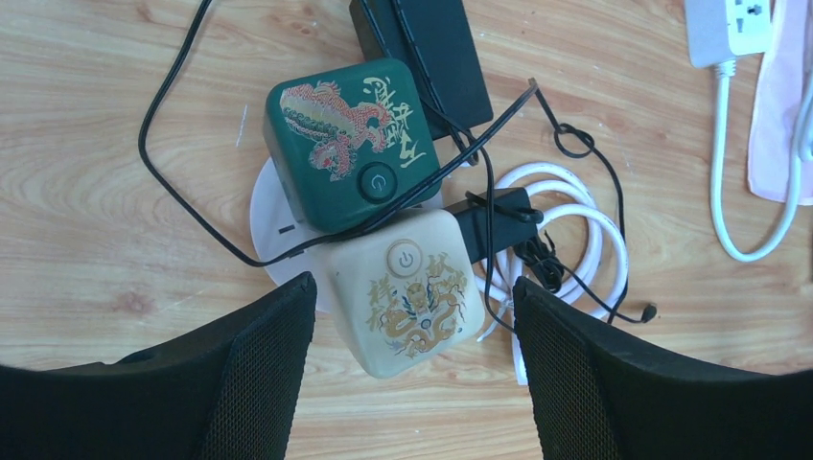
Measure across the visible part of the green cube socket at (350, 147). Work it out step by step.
Actual span: about 5.3 cm
Edge pixels: (327, 72), (372, 214)
Span in the image = sqrt((372 - 327)^2 + (214 - 72)^2) = 149 px
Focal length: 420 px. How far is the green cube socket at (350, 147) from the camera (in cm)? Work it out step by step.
Depth = focal length * actual span / span in the image = 420 * 5.3 / 149 = 14.9 cm
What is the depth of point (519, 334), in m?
0.14
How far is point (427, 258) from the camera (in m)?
0.16
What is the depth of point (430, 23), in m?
0.18
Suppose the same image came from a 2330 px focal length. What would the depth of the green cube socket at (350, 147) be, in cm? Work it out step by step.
Depth = focal length * actual span / span in the image = 2330 * 5.3 / 149 = 82.9 cm
